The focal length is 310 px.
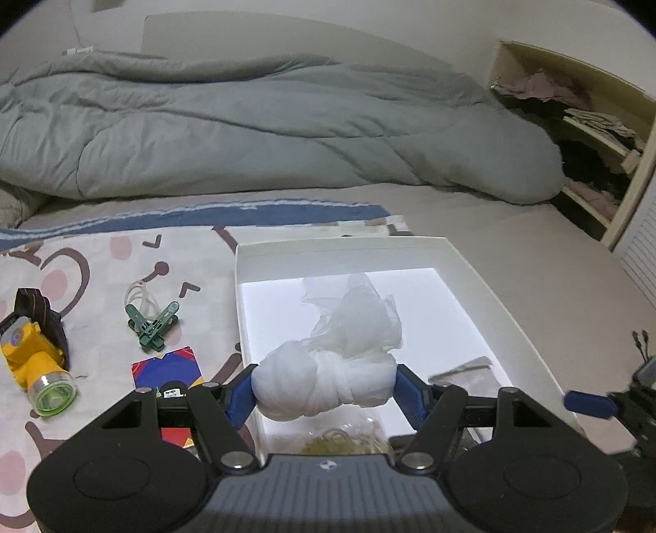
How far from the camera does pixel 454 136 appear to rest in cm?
64.9

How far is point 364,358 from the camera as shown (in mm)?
134

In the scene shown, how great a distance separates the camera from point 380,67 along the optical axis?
0.729 m

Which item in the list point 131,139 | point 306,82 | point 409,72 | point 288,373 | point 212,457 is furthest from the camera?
point 409,72

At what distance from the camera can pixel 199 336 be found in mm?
274

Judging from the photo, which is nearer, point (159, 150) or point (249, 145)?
point (159, 150)

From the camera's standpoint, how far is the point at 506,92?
920mm

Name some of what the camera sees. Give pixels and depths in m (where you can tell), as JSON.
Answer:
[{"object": "white box", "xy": [483, 279]}, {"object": "yellow headlamp", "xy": [35, 361]}, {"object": "red-blue card", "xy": [169, 368], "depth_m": 0.225}, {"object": "grey duvet", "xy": [246, 131], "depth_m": 0.483}]

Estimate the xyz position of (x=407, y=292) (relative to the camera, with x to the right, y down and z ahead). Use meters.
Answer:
(0.096, -0.010, 0.364)

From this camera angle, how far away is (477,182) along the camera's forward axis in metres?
0.687

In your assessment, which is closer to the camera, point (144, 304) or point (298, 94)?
point (144, 304)

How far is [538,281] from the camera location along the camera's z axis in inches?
19.04

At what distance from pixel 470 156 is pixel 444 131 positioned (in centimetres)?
9.0

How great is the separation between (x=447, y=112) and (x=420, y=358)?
0.786 meters

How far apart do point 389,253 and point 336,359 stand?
0.266 metres

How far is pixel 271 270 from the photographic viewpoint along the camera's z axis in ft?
1.091

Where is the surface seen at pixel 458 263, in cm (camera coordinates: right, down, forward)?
(16.4, -4.6, 36.1)

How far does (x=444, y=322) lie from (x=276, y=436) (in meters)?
0.227
